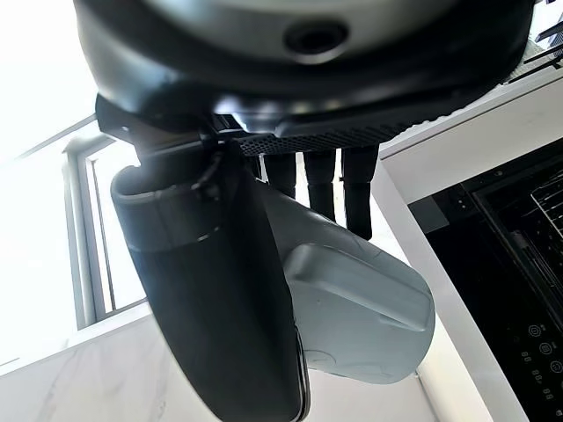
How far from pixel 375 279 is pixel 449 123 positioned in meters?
0.453

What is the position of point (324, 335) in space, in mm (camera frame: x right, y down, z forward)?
(16, 42, 96)

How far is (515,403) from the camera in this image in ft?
0.986

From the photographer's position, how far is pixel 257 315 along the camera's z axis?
0.201ft

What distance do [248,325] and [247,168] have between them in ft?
0.122

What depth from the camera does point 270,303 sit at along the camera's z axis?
64 mm

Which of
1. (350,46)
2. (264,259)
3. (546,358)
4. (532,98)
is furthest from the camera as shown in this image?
(532,98)

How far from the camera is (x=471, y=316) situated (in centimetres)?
33.5

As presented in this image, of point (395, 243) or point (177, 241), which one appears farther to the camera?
point (395, 243)

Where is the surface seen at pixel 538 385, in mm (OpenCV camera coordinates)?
(319, 205, 318)

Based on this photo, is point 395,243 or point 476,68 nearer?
point 476,68

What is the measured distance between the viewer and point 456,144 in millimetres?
426

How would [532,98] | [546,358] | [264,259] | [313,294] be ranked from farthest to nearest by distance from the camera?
1. [532,98]
2. [546,358]
3. [313,294]
4. [264,259]

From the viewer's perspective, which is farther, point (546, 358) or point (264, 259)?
point (546, 358)

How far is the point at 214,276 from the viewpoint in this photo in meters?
0.055

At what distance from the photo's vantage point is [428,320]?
0.115m

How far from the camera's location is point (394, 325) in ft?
0.346

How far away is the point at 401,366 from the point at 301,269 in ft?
0.252

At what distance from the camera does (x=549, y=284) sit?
1.143 ft

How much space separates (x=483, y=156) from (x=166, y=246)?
503mm

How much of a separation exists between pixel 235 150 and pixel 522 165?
0.505 m

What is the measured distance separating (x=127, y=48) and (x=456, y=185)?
473mm

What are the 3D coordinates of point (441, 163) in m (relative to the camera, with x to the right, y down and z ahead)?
(0.256, -0.091, 0.423)
